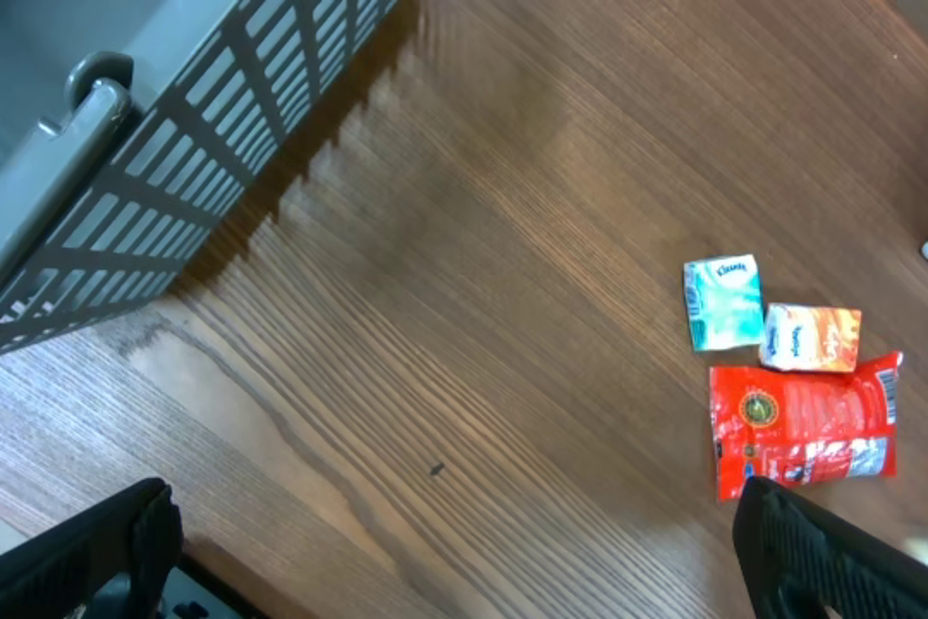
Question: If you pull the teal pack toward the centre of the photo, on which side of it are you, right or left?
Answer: left

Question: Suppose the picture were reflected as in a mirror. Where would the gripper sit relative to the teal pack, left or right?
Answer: right

